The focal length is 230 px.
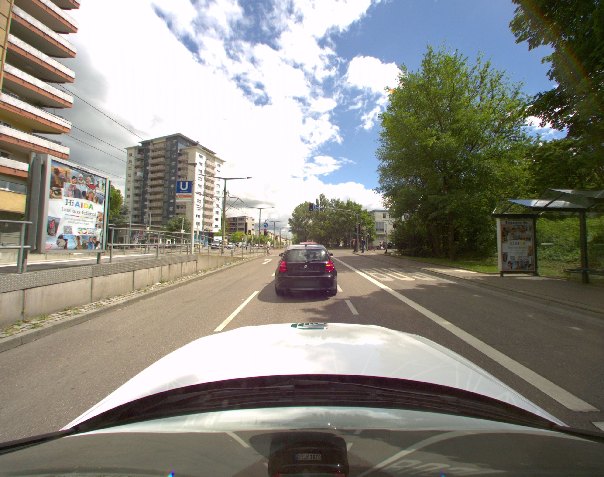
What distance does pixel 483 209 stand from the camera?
48.0 feet

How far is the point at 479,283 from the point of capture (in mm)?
7201

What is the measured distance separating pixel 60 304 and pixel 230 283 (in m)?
4.30

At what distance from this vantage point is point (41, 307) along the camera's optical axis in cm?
415

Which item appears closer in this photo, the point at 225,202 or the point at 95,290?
the point at 95,290

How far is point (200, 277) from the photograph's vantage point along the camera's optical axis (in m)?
9.03

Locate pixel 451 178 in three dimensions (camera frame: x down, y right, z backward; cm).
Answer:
(-350, 883, -1369)

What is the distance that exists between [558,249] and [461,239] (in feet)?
33.4

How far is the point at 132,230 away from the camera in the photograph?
6391 millimetres

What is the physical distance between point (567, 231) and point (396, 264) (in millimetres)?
9553

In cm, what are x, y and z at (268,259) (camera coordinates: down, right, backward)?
(185, -318, -1901)

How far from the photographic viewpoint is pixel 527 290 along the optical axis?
592 centimetres

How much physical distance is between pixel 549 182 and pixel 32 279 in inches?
1422

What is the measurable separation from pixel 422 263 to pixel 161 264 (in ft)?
42.7

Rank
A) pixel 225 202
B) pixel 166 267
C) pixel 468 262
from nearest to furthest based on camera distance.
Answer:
1. pixel 166 267
2. pixel 468 262
3. pixel 225 202

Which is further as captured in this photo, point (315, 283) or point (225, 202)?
point (225, 202)

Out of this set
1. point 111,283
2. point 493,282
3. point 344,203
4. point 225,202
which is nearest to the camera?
point 111,283

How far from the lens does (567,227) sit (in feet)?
43.3

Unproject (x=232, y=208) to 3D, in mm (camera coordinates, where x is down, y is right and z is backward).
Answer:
(-3526, -9353, -28539)

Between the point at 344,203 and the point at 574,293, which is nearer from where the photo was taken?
the point at 574,293

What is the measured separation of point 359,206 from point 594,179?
129 ft

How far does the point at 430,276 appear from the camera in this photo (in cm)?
927

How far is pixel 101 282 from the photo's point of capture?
5348 millimetres
